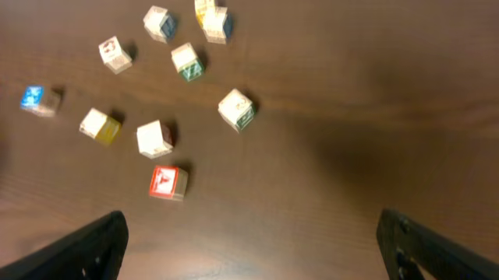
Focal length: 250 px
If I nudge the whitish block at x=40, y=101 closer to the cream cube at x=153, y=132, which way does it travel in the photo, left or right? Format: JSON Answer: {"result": "right"}
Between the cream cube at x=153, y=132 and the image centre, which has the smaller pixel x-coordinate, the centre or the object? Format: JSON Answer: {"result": "the object"}
